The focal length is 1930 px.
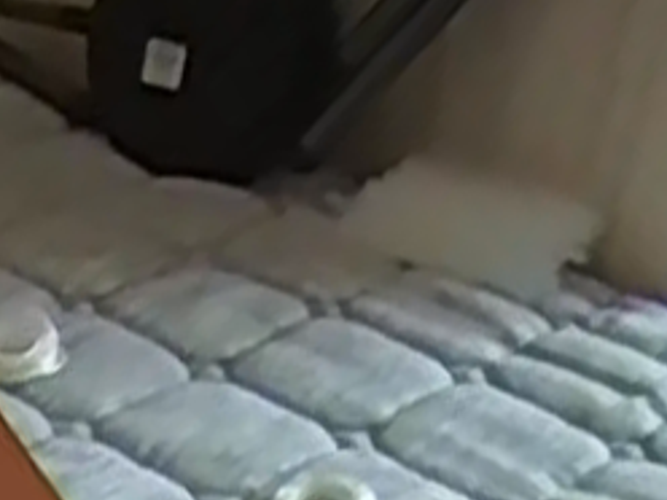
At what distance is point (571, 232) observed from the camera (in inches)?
29.18

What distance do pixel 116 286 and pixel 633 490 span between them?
7.79 inches

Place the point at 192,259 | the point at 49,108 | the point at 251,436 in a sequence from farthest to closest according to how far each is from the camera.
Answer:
the point at 49,108 → the point at 192,259 → the point at 251,436

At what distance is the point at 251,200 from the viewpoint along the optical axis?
0.77 meters

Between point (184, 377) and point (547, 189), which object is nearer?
point (184, 377)

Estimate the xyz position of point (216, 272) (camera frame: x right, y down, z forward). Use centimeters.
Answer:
(-4.3, 0.8, 71.1)

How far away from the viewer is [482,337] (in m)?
0.70

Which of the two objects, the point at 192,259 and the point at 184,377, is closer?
the point at 184,377

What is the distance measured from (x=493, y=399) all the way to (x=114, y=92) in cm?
24.8

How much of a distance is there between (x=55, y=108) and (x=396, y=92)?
170 mm

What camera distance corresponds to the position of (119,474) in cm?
58.8

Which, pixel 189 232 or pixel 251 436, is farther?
pixel 189 232

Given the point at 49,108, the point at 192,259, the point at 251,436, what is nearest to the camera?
the point at 251,436

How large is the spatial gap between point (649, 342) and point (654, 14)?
0.12 metres

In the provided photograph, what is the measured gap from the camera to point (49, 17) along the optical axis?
33.69 inches

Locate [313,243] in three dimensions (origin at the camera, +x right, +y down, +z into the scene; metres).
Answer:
(-0.008, -0.003, 0.734)

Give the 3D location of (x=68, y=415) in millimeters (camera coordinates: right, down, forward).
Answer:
(-86, 54, 625)

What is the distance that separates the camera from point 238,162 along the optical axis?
0.78 m

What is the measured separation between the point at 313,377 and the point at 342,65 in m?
0.16

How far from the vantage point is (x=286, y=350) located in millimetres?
673

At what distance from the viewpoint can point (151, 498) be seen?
0.58 m

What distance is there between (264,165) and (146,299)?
10.2cm

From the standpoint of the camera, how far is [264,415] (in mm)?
636
